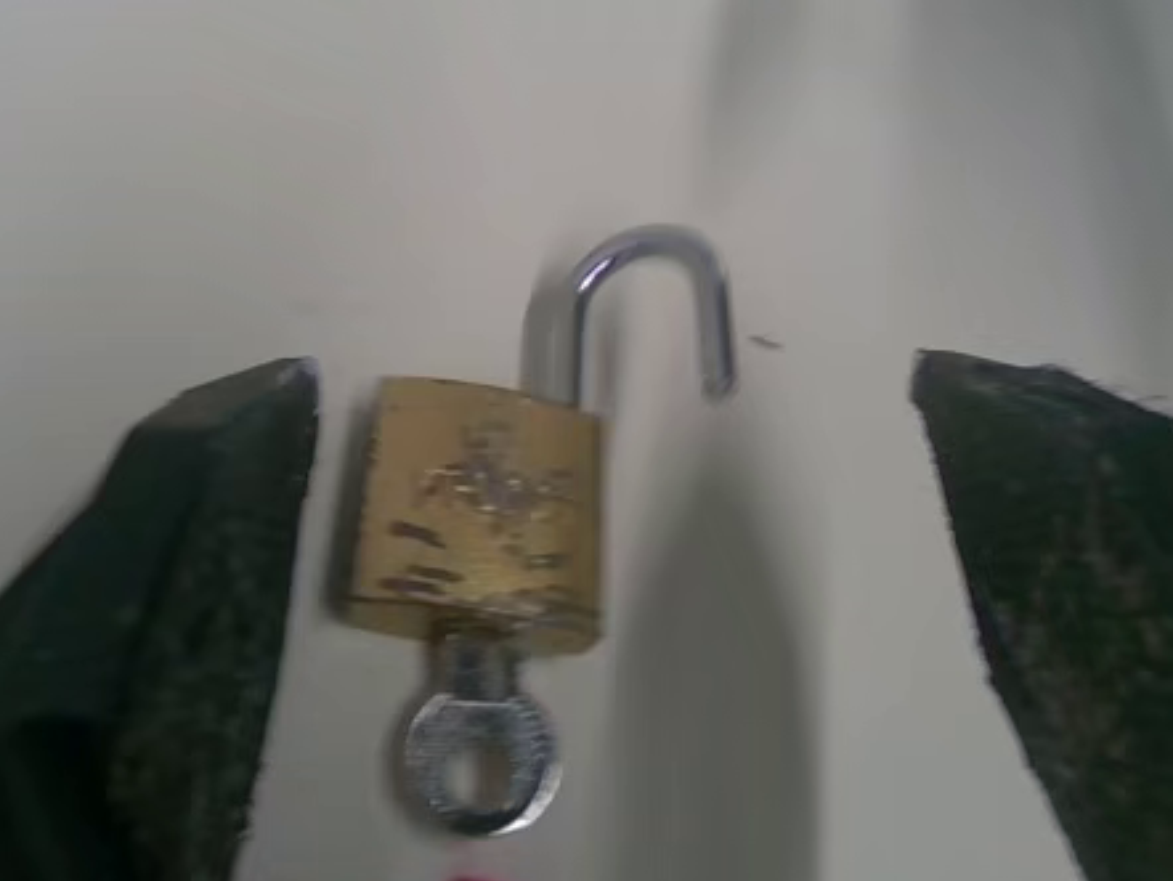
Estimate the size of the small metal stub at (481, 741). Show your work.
Real size ≈ 1.8 cm
Edges: (481, 635), (481, 834)
Apparent size = 834 − 635 = 199 px
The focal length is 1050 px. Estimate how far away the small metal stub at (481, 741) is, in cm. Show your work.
Depth = focal length × real size ÷ apparent size = 1050 × 1.8 ÷ 199 = 9.5 cm
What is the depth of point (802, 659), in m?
0.118
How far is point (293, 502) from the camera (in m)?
0.091
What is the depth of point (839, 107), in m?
0.181
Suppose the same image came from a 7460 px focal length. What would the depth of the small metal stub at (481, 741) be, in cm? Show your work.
Depth = focal length × real size ÷ apparent size = 7460 × 1.8 ÷ 199 = 67.5 cm
